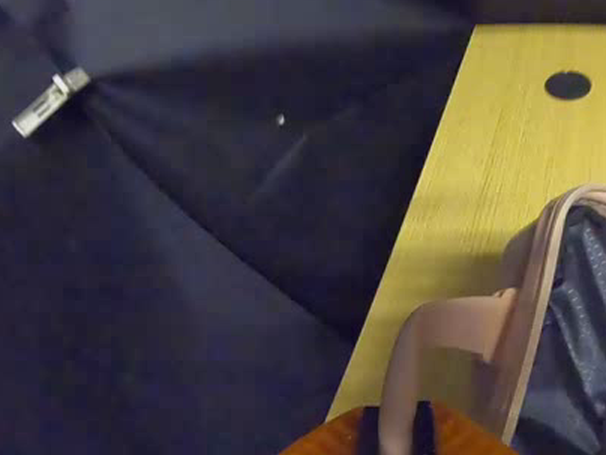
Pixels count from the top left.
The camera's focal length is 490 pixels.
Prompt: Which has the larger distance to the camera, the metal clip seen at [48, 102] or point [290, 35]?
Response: point [290, 35]

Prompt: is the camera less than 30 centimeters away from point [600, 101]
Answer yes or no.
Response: No.

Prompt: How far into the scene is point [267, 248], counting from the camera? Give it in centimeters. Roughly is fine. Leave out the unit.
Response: 63

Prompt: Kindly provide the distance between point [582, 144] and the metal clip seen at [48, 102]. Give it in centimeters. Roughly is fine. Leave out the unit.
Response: 54

